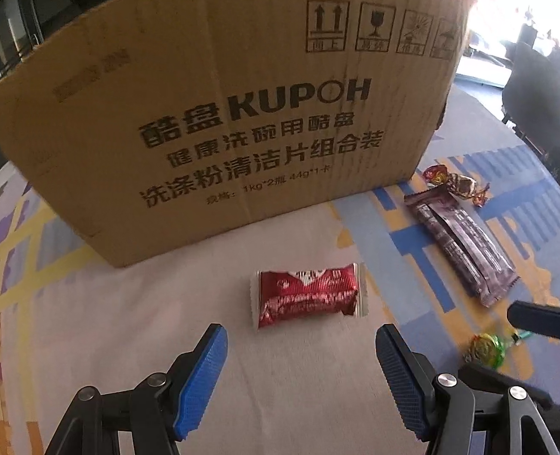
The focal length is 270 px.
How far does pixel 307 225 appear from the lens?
168mm

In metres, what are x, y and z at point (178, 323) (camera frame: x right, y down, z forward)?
(-0.060, 0.054, 0.138)

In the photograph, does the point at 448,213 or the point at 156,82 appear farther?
the point at 448,213

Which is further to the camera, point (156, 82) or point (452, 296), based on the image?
point (452, 296)

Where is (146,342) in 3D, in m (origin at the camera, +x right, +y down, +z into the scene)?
(-0.082, 0.065, 0.132)

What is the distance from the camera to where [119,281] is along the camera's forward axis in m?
0.16

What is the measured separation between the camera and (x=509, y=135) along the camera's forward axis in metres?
0.23

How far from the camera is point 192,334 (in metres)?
0.13

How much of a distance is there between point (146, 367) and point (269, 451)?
0.273 ft

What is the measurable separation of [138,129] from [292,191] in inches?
3.69

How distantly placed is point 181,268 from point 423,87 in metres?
0.17

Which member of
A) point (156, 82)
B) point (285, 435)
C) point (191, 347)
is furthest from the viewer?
point (191, 347)

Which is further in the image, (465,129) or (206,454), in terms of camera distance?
(465,129)

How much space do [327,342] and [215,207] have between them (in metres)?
0.10

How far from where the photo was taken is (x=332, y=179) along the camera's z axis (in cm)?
15.7

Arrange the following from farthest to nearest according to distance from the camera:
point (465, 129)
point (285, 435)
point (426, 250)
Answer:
1. point (465, 129)
2. point (426, 250)
3. point (285, 435)

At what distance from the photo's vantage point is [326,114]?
11.5cm

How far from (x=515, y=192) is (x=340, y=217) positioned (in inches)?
7.44

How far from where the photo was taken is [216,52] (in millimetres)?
77

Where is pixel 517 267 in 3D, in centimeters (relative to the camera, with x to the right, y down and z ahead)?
(17.7, 2.3, 13.7)

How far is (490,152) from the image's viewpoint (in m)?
0.21

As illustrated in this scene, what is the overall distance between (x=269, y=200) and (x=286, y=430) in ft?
0.42

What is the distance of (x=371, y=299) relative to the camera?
0.14 m
